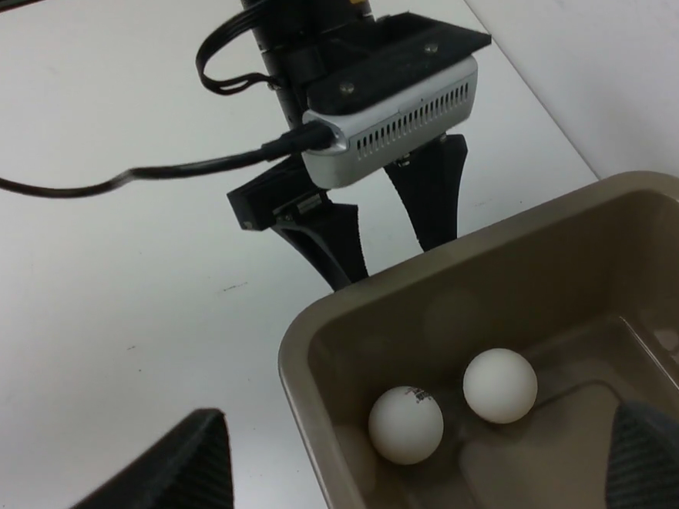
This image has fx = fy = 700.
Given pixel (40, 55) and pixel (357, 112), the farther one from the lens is pixel (40, 55).
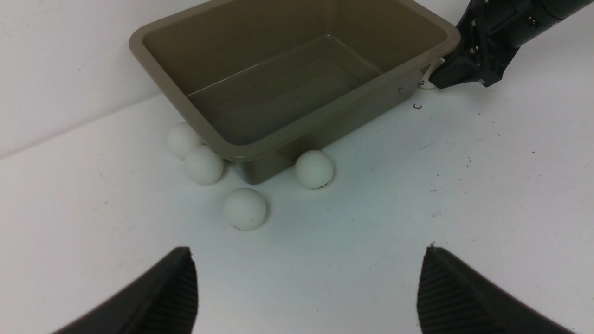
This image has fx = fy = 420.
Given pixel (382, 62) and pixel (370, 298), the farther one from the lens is pixel (382, 62).
